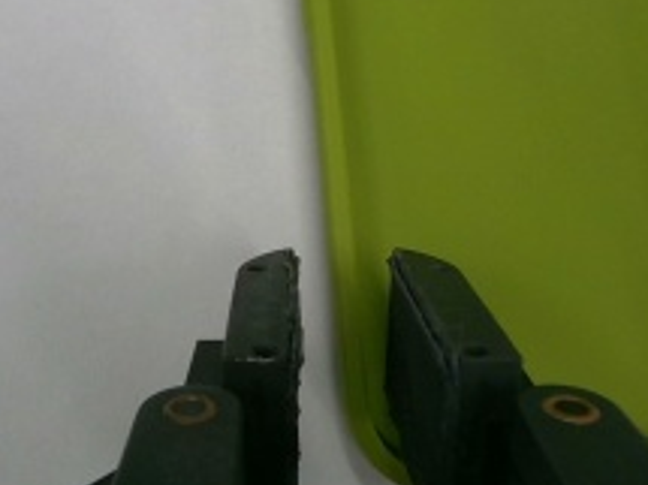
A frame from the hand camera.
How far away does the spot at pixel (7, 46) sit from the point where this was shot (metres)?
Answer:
0.127 m
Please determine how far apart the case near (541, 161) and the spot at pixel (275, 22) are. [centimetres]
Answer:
5.8 cm
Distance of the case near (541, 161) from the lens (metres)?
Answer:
0.129 m
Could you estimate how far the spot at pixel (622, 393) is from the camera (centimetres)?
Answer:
12.1 cm
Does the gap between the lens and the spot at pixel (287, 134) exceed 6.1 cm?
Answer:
yep
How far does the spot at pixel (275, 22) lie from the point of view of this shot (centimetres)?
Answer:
13.1 cm
